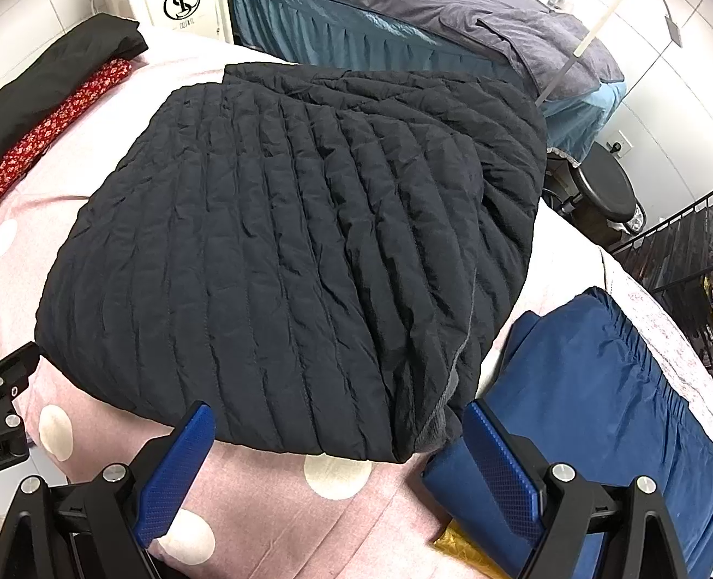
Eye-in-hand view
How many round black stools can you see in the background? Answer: Just one.
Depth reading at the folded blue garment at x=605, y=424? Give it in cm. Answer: About 27.5 cm.
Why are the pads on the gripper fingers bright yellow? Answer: The gripper pads are actually blue, not yellow.
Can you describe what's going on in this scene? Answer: A black quilted item lies folded on a pink bed cover with pale dots, with other folded fabric items on either side of it. Two dark gripper fingers with blue pads reach in from the bottom of the view. Behind the bed are another fabric-covered surface, a black round stool and a white tiled wall.
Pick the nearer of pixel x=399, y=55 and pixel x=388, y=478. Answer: Pixel x=388, y=478.
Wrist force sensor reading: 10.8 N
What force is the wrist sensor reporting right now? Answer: The wrist force sensor is reporting 10.8 N.
